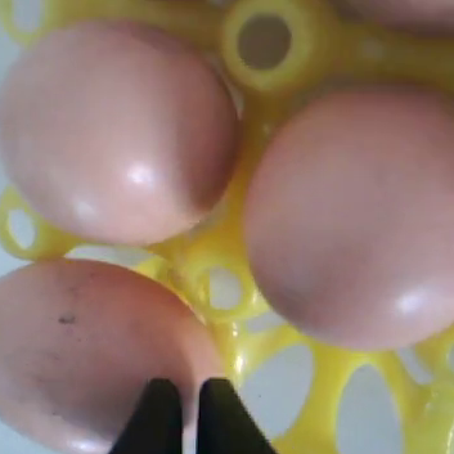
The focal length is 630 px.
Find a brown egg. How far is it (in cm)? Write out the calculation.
Location: (116, 117)
Opposite edges: (85, 236), (145, 28)
Size in the image = √((145 − 85)² + (236 − 28)²) = 216 px
Physical size ≈ 3.8 cm
Depth = focal length × physical size / size in the image = 630 × 3.8 / 216 = 11.1 cm
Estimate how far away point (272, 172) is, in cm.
10.6
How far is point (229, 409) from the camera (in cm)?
10.4
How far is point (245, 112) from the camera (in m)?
0.12
